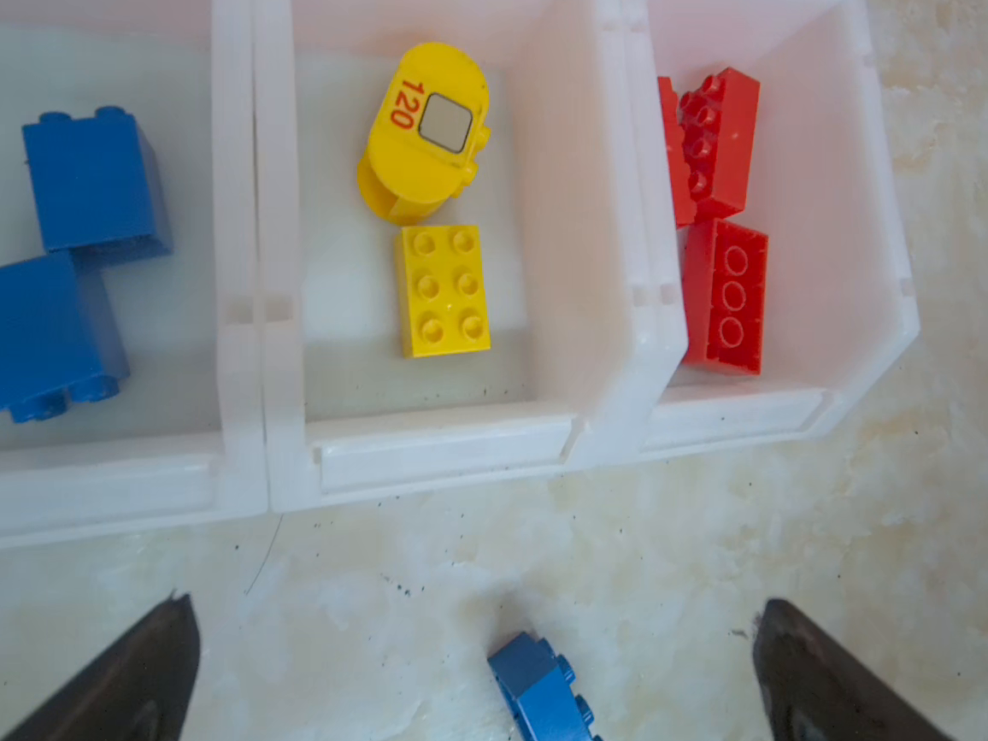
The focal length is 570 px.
Prompt: Which way does the blue brick seen at (95, 179) slide in the picture if it's pulled toward the yellow lego seen at (443, 279), right or left?
Response: Right.

Prompt: If the yellow lego seen at (443, 279) drifted to the right in the image, would it gain clearance from the blue brick seen at (95, 179)?
Response: Yes.

